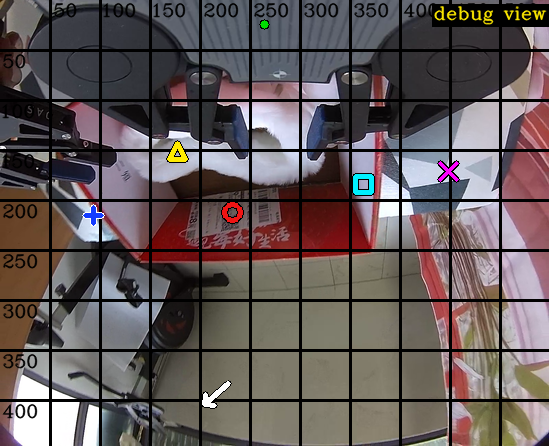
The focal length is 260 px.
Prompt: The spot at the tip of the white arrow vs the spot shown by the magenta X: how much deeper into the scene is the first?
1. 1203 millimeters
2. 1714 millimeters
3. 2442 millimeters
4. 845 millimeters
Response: 4

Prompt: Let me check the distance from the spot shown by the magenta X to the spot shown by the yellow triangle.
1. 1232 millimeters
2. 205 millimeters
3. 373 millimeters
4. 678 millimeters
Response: 3

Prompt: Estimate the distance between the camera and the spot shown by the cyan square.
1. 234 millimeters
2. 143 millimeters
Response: 1

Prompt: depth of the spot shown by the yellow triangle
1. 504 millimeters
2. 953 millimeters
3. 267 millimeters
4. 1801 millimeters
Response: 3

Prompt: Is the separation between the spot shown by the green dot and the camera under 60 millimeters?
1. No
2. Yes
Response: 2

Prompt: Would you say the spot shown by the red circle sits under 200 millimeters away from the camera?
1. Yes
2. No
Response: 2

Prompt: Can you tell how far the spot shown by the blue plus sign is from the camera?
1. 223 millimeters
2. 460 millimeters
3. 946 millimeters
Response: 2

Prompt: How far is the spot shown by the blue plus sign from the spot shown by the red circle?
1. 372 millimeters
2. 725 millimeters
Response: 1

